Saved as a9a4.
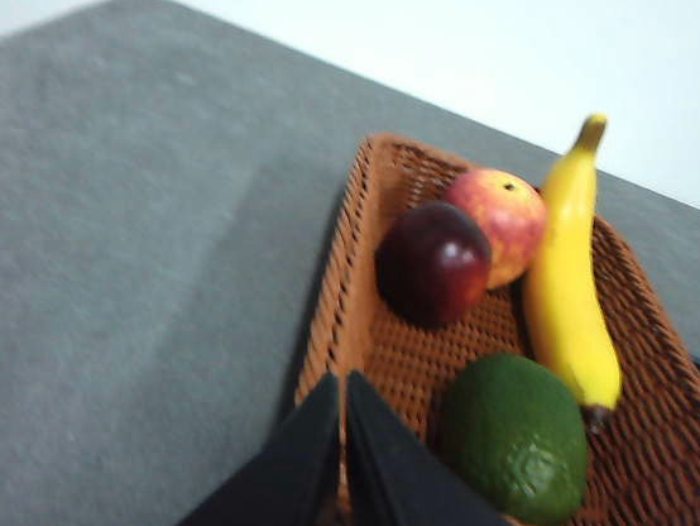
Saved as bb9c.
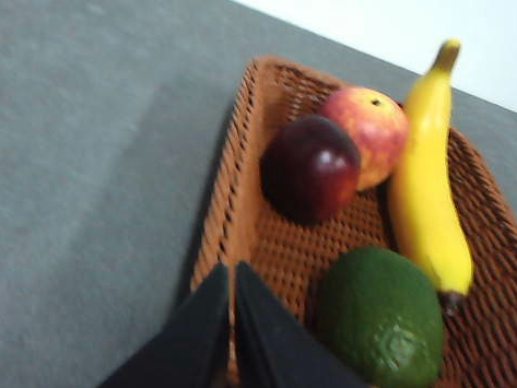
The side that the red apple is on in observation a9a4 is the right.
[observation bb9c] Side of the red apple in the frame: right.
